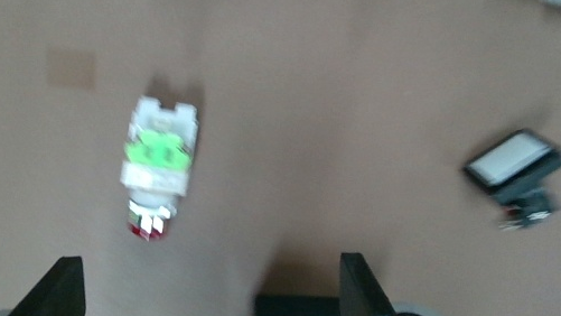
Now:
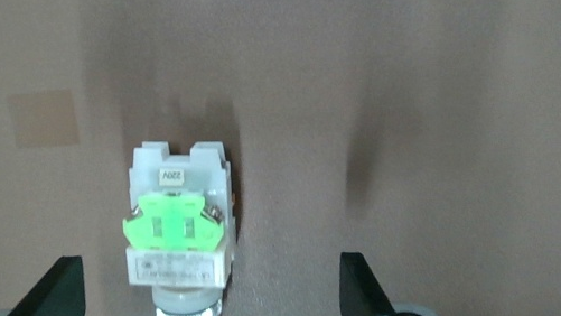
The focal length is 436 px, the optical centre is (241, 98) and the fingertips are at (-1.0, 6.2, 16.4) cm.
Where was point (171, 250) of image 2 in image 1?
[154, 166]
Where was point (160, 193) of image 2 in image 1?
[153, 130]
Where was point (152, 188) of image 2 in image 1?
[147, 127]
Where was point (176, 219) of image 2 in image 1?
[161, 148]
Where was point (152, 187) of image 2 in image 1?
[147, 126]
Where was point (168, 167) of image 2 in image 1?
[160, 115]
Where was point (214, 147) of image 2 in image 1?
[190, 108]
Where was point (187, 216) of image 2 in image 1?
[169, 148]
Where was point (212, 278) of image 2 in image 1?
[177, 188]
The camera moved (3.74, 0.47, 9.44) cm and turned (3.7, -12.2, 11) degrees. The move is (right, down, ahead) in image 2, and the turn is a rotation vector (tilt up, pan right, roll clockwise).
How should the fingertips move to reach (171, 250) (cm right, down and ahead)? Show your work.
Match in image 1: (154, 166)
Lens distortion: small
Without the rotation = (154, 166) rotated by (-3.7, 12.2, -11) degrees = (264, 200)
Disparity in x = 264 - 171 = 93 px
Pixels from centre = 264 - 241 = 23 px
Depth = (focal length * move right - pixels from centre * move ahead) / disparity = (436 * 3.74 - 23 * 9.44) / 93 = (1630.64 - 217.12) / 93 = 1413.52 / 93 = 15.2 cm
Right of the camera = (x - centre x) * depth / focal length = (171 - 241) * 15.2 / 436 = -2.4 cm
Down from the camera = (y - centre y) * depth / focal length = (250 - 98) * 15.2 / 436 = 5.3 cm
From the fingertips = (right, down, depth) - fingertips = (-2.4, 5.3, 15.2) - (-1.0, 6.2, 16.4) = (-1.4, -0.9, -1.2) cm
Would the fingertips close on that exact spot? maybe
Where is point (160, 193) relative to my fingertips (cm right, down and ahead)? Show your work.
Match in image 1: (153, 130)
Lens distortion: small
Without the rotation = (153, 130) rotated by (-3.7, 12.2, -11) degrees = (256, 165)
Disparity in x = 256 - 160 = 96 px
Pixels from centre = 256 - 241 = 15 px
Depth = (focal length * move right - pixels from centre * move ahead) / disparity = (436 * 3.74 - 15 * 9.44) / 96 = (1630.64 - 141.6) / 96 = 1489.04 / 96 = 15.5 cm
Right of the camera = (x - centre x) * depth / focal length = (160 - 241) * 15.5 / 436 = -2.9 cm
Down from the camera = (y - centre y) * depth / focal length = (193 - 98) * 15.5 / 436 = 3.4 cm
From the fingertips = (right, down, depth) - fingertips = (-2.9, 3.4, 15.5) - (-1.0, 6.2, 16.4) = (-1.9, -2.8, -0.9) cm
Would the fingertips close on that exact spot? no
